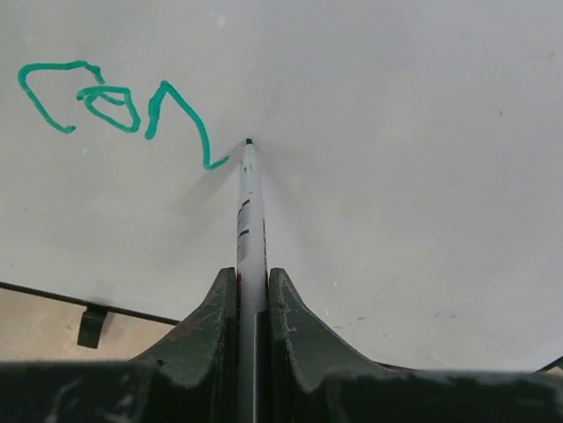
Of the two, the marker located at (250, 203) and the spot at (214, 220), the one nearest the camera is the marker located at (250, 203).
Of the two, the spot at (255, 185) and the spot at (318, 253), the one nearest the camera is the spot at (255, 185).
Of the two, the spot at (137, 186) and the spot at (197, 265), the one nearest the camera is the spot at (137, 186).
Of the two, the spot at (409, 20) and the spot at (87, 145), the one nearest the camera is the spot at (409, 20).
